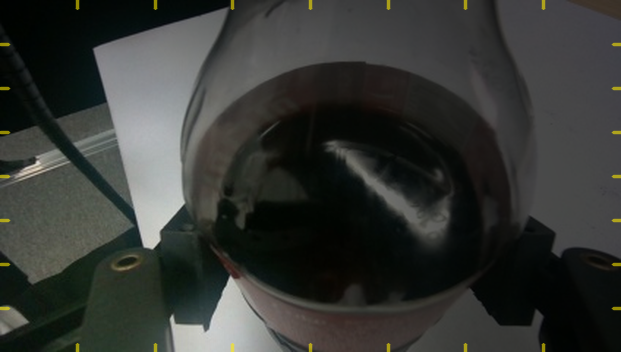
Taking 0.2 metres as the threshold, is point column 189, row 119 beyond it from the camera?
yes
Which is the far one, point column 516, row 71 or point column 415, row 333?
Looks like point column 516, row 71.
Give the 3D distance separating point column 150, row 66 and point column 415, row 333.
It comes to 0.360 metres.
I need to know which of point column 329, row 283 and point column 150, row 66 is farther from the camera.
Point column 150, row 66 lies farther out.
